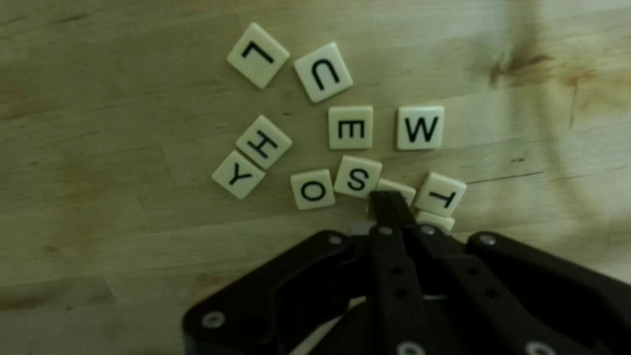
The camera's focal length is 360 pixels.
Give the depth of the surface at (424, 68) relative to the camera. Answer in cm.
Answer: Estimated at 14.7 centimetres.
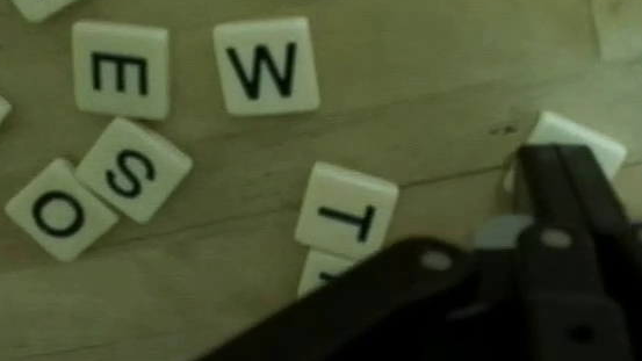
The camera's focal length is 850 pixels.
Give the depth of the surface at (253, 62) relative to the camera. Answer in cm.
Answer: Estimated at 16.6 centimetres.
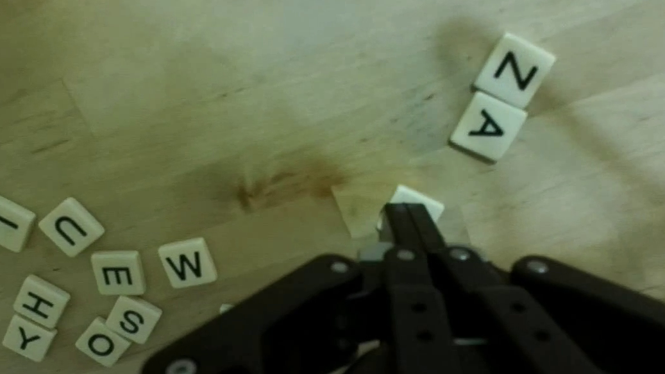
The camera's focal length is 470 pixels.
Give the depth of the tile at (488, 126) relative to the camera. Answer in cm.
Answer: Estimated at 15.9 centimetres.
